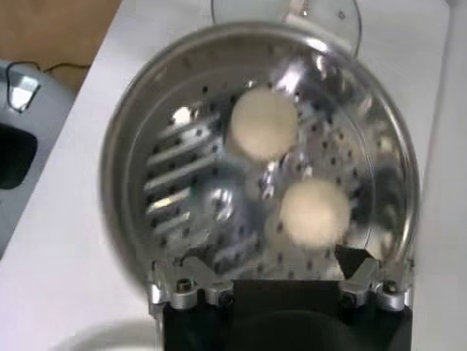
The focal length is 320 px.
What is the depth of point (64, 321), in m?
0.414
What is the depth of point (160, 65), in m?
0.279
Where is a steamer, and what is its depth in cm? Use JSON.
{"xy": [258, 153], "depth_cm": 33.4}
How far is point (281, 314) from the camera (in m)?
0.137
